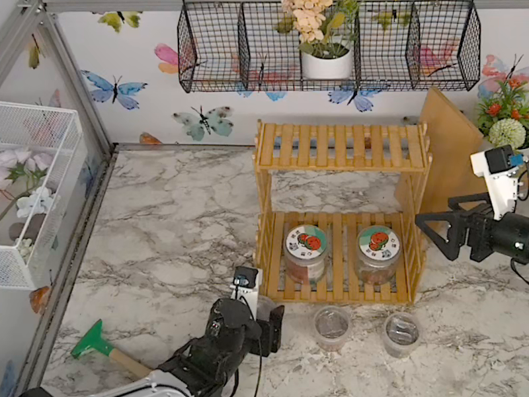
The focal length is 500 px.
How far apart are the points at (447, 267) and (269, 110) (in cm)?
54.1
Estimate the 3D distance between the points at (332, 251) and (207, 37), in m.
0.501
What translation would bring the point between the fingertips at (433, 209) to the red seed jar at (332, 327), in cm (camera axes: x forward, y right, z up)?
13.9, -14.4, -21.1
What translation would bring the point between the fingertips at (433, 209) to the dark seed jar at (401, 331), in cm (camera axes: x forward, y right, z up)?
13.9, -2.4, -21.7
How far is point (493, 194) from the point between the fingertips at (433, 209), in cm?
10.8
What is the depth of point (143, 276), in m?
1.004
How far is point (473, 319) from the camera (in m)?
0.943
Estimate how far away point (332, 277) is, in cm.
99.1
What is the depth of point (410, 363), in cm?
89.6
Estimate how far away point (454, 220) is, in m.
0.639
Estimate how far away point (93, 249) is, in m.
1.055
